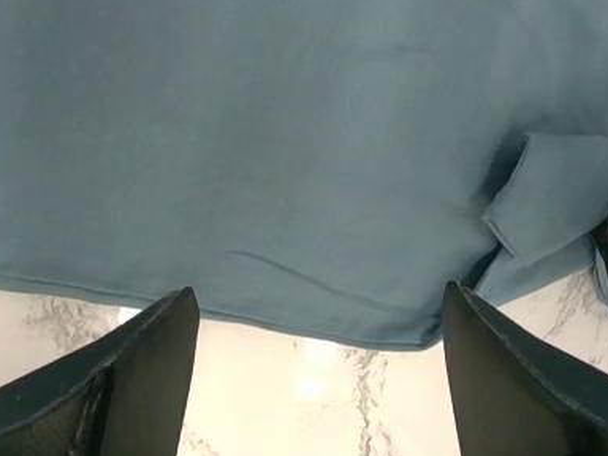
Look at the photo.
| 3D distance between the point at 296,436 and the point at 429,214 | 14.3 cm |
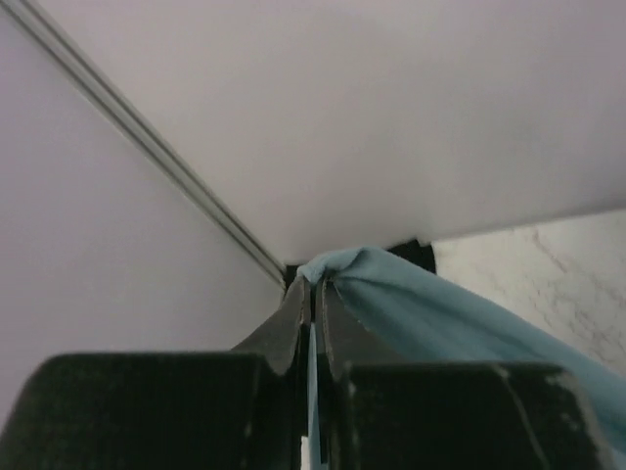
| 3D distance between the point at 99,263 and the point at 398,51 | 44.9 cm |
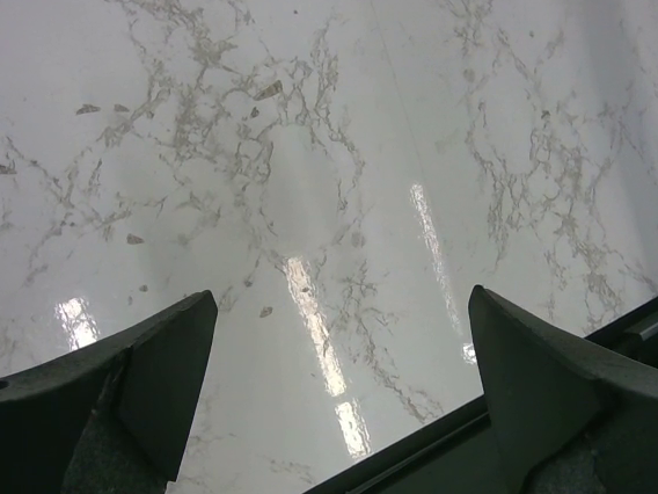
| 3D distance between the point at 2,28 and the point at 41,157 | 8.4 cm |
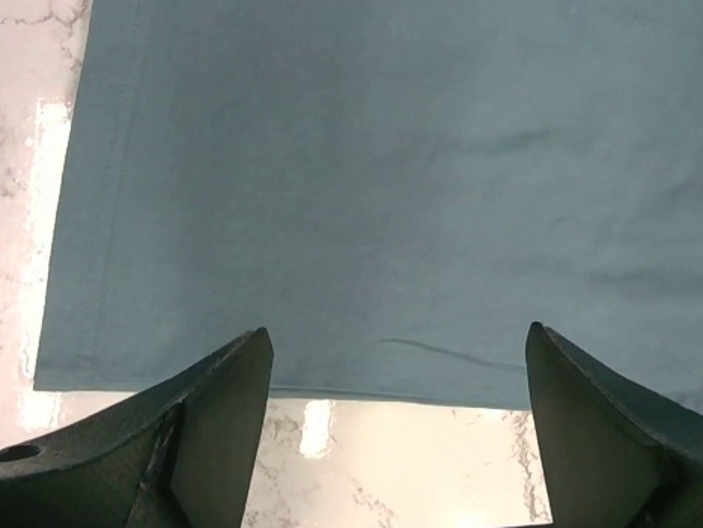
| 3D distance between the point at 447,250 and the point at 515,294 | 5.2 cm |
